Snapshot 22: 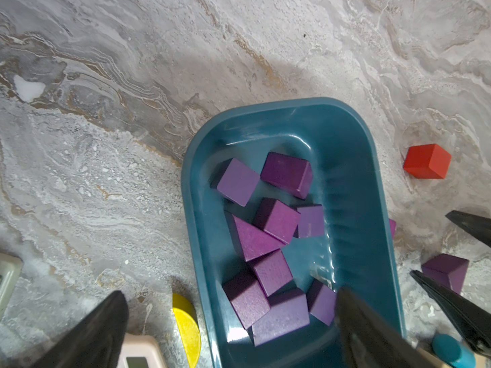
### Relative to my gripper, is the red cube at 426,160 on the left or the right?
right

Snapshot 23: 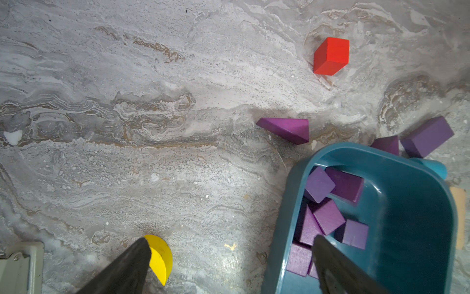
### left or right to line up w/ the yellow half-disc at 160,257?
left

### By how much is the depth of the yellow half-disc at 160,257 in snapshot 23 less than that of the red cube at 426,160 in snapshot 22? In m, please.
0.081m

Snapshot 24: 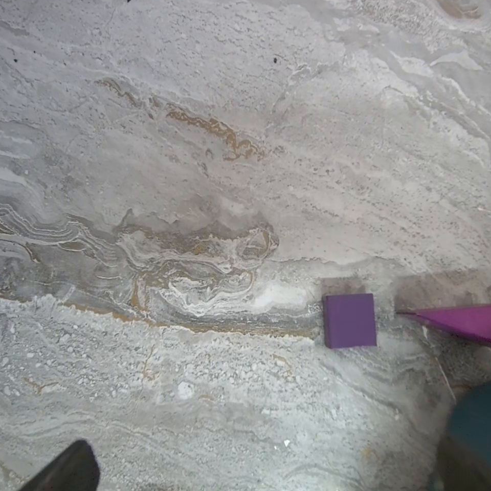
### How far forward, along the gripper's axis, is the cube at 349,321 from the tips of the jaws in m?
0.105m

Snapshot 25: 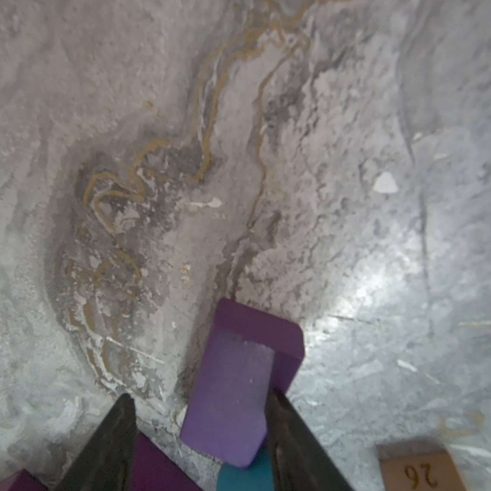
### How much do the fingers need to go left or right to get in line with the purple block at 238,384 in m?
right: 0.011m

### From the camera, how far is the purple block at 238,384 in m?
0.097m

